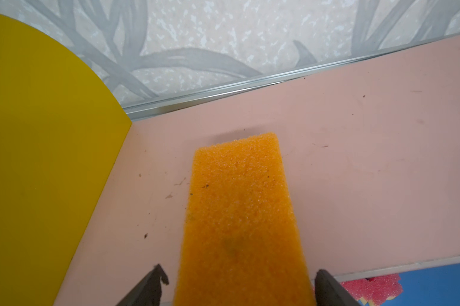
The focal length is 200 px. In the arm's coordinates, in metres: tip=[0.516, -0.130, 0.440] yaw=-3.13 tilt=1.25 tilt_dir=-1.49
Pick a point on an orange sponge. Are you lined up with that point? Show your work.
Orange sponge: pixel (243, 289)
Where the gripper would land if lowered vertically: (236, 284)
Error right in the picture ≈ 0.003 m
Error up in the picture ≈ -0.002 m
Picture right, in the arm's axes = (cos(yaw), sin(yaw)) = (cos(-3.13), sin(-3.13)) = (-1.000, -0.012)
Picture up, in the arm's axes = (-sin(yaw), cos(yaw)) = (0.012, -1.000)
Move = error right × picture right + error up × picture up = 0.003 × (-1.000, -0.012) + (-0.002) × (0.012, -1.000) = (-0.003, 0.002) m
Target = tip + move = (0.516, -0.130) + (-0.003, 0.002) = (0.513, -0.128) m
Distance to move = √((-0.003)² + 0.002²) = 0.004 m
Lined up (within 0.02 m)? 0.004 < 0.02, so yes
